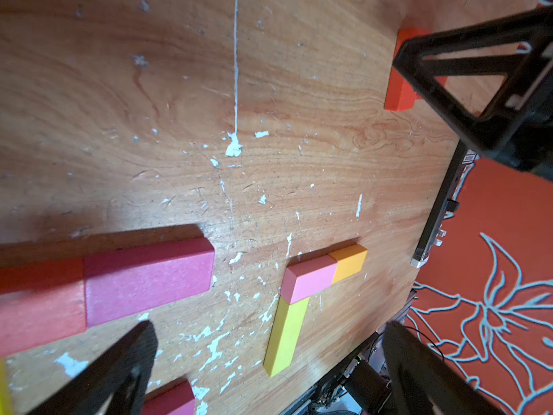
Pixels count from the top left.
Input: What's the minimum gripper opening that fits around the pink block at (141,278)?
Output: 31 millimetres
